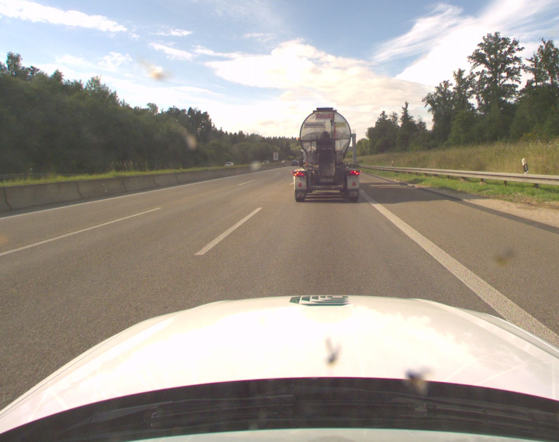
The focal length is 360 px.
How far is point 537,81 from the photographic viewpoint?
223 ft

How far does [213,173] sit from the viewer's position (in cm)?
3505

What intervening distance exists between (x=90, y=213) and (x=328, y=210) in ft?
23.7

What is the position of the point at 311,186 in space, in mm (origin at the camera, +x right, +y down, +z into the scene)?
(1188, -1270, 12990)

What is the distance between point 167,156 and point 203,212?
69.4 m

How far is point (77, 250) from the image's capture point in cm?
703

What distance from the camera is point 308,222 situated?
29.6 ft

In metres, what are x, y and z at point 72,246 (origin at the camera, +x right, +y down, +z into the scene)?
(-3.76, 0.40, 7.19)

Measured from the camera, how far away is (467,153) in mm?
26658

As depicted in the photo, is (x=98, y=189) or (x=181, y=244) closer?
(x=181, y=244)

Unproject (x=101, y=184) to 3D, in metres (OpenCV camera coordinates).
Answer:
(-8.30, -1.80, 17.80)

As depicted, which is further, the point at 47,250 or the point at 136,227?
the point at 136,227

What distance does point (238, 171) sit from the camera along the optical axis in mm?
44880

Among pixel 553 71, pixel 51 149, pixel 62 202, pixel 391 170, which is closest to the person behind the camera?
pixel 62 202

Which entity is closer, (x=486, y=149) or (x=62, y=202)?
(x=62, y=202)

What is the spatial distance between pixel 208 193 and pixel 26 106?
33.3m

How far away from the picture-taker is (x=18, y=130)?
3837cm

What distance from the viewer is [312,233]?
7621 millimetres

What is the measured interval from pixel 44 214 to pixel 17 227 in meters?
2.36

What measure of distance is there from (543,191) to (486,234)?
7.01m

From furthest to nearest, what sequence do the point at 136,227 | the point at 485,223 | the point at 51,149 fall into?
the point at 51,149, the point at 136,227, the point at 485,223

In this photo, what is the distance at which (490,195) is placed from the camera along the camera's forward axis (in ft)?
43.2

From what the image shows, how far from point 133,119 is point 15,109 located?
26602mm
